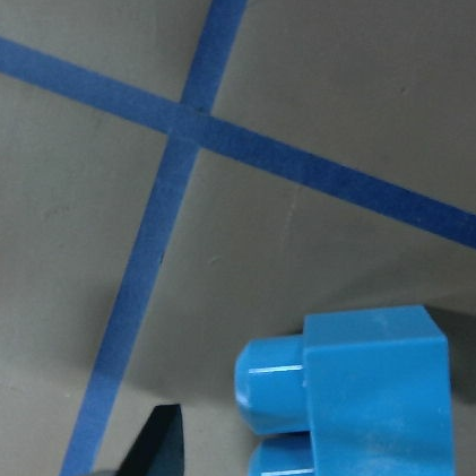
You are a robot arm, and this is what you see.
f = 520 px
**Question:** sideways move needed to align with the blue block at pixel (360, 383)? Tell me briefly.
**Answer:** 0.2 centimetres right.

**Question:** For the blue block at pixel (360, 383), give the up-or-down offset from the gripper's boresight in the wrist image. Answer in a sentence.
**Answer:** Go 1.9 centimetres up.

